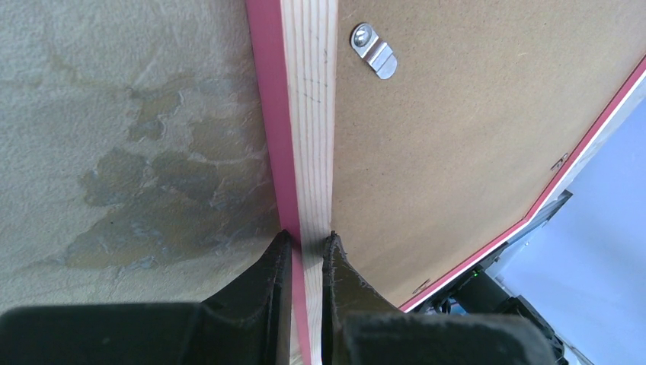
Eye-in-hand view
Q1. How far is the point at (27, 183) from where the picture was taken? Tell me briefly.
A1. In this image, the depth of the point at (27, 183) is roughly 7.7 cm.

Q2. How far is the point at (127, 96) from where the picture was taken? Tell me briefly.
A2. In this image, the depth of the point at (127, 96) is roughly 7.7 cm.

Q3. How far is the point at (222, 297) from where the picture was taken? Tell me briefly.
A3. In this image, the depth of the point at (222, 297) is roughly 7.6 cm.

Q4. How far is the point at (310, 287) from where the picture was taken? Tell me briefly.
A4. In this image, the depth of the point at (310, 287) is roughly 16.6 cm.

Q5. How far is the point at (117, 16) from where the picture was taken? Tell me briefly.
A5. In this image, the depth of the point at (117, 16) is roughly 6.7 cm.

